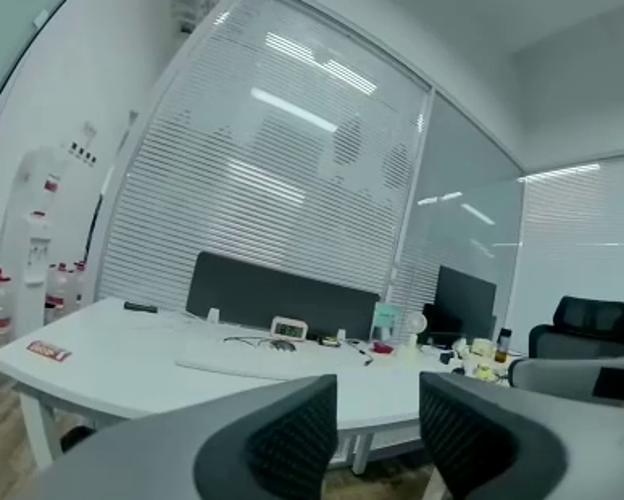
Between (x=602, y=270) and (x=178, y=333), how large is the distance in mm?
2503

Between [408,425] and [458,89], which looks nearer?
[408,425]

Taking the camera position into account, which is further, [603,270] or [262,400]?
[603,270]

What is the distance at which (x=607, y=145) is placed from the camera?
0.98 meters

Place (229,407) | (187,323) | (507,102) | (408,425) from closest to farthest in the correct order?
(229,407) < (408,425) < (187,323) < (507,102)

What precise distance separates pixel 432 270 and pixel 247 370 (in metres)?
1.15

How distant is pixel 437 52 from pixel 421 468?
2.93 m

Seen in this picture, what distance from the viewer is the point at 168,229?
942 mm

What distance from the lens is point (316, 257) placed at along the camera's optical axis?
3.672ft

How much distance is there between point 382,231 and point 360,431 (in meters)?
0.96

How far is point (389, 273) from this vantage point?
120.9 centimetres

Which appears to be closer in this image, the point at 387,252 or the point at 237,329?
the point at 237,329

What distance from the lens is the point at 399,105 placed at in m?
1.28

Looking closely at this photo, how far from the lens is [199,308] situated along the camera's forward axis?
3.010 feet

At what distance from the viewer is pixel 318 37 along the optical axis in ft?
3.71

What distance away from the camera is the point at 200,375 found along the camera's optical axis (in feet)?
1.74

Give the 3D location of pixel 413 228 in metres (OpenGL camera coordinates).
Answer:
(0.559, 0.128, -1.275)

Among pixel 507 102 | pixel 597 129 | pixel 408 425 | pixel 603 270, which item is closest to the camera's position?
pixel 408 425

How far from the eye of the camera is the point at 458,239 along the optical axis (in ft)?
4.53

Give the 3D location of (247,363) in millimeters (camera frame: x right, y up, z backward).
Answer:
(-177, -289, -617)

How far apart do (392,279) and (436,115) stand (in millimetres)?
1146

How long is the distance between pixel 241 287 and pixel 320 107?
90.9cm

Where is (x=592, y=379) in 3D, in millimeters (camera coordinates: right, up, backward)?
(146, -74, -64)
